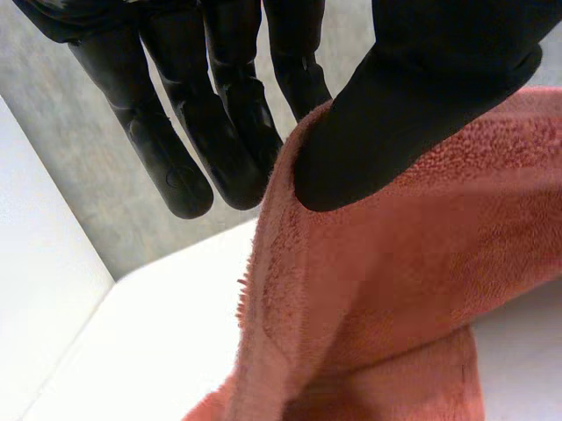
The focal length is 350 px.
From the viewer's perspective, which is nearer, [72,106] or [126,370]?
[126,370]

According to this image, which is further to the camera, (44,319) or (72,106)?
(72,106)

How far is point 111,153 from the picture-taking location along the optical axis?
0.65m

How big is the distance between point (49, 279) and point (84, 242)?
143 mm

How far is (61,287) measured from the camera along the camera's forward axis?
53.9 cm

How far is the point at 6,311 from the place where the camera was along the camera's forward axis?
426mm

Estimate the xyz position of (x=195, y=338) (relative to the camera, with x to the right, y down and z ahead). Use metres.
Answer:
(-0.102, 0.148, 0.404)

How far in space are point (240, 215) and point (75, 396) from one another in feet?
1.38

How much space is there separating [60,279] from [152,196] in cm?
22.0

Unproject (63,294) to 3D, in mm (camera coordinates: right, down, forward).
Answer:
(-342, 127, 536)

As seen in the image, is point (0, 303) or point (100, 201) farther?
point (100, 201)

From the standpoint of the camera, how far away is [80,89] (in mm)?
616

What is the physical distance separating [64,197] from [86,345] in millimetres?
310

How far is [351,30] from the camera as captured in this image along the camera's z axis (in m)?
0.66

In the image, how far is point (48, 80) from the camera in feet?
1.99

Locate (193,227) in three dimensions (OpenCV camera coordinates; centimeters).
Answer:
(-18.2, 2.9, 71.4)

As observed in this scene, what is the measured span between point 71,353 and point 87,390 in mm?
123

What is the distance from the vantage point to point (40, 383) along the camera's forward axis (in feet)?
1.39

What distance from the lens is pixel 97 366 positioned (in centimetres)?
42.5

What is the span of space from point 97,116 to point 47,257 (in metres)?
0.27

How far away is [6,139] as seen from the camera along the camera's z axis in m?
0.56
